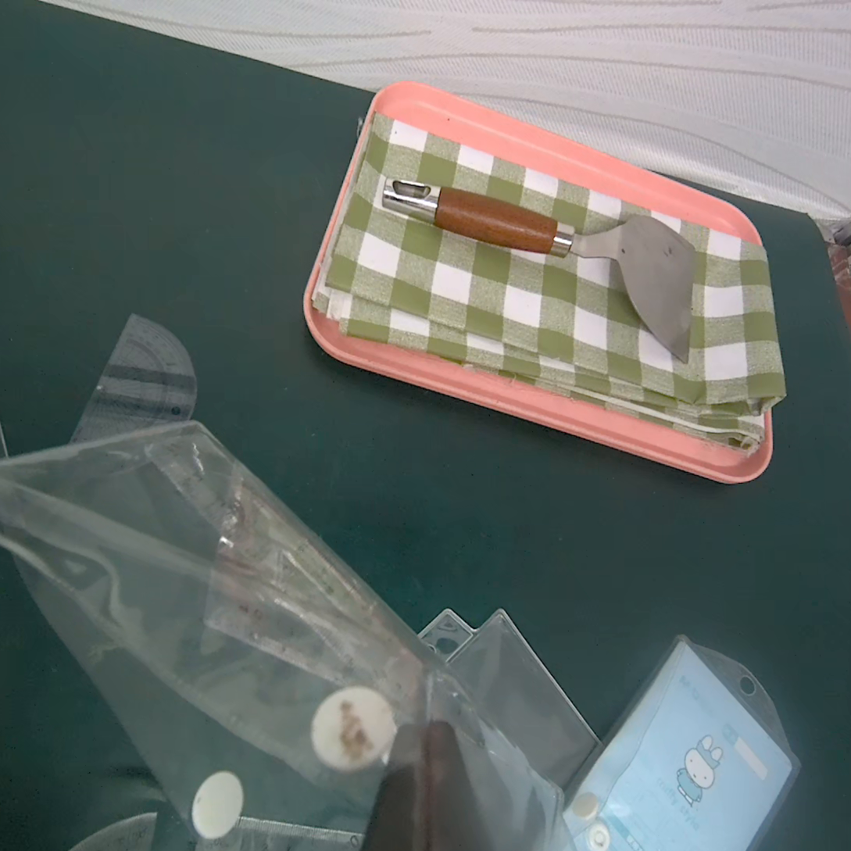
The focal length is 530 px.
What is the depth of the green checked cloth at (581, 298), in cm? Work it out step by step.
True size: about 29.9 cm
Opposite edges: (343, 217), (782, 367)
Size in pixels = sqrt((782 - 343)^2 + (367 - 217)^2) = 464 px
Depth = focal length * true size / size in pixels = 530 * 29.9 / 464 = 34.2 cm
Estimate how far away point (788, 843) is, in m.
0.279
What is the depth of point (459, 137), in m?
0.378
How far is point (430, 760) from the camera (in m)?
0.082
